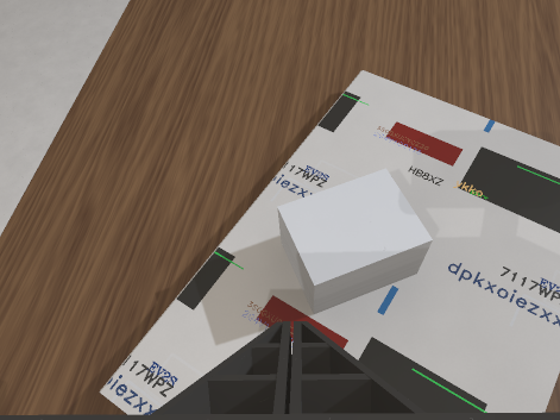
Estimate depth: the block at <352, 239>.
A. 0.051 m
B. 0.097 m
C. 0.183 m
C
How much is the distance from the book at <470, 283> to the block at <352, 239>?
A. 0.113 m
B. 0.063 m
B
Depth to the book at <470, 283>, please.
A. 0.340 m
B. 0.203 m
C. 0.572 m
B
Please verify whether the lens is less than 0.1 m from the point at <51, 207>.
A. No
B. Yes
A
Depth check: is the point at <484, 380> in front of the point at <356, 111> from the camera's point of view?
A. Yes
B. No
A
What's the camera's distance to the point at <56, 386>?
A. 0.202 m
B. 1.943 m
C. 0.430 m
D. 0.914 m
A
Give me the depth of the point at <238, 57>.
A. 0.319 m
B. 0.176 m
A
